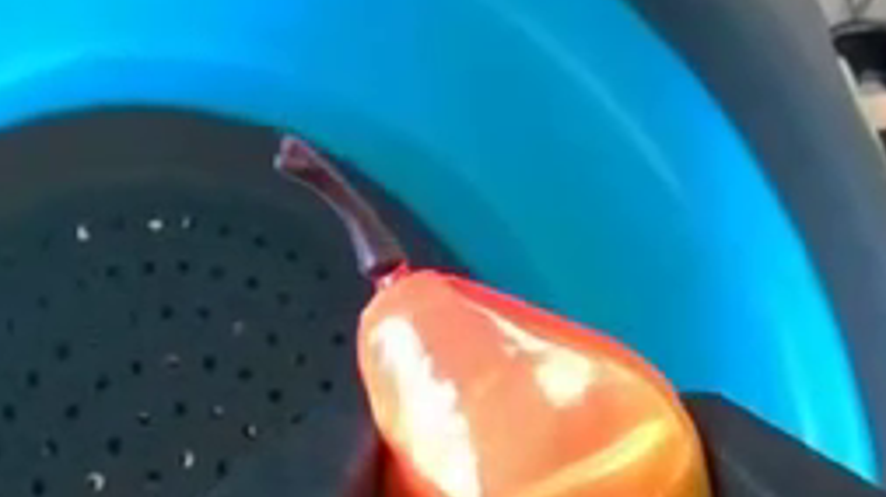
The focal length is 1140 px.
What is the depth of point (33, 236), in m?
0.18
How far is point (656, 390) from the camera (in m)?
0.09
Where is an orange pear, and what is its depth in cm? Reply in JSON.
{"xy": [516, 481], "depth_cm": 8.3}
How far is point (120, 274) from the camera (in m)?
0.19
